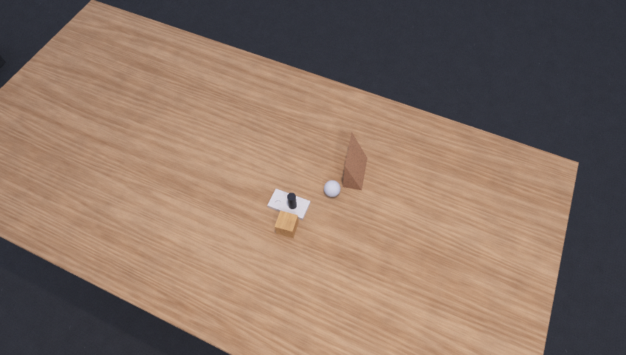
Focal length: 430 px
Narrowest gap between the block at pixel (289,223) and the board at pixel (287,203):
8 mm
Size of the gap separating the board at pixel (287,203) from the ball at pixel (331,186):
43 mm
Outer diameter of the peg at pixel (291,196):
22 mm
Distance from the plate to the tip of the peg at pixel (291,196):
52 mm
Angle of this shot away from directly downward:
29°
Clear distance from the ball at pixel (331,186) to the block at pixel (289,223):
99 mm
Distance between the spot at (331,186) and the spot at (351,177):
57 mm
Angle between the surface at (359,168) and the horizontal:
65°
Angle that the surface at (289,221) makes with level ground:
0°
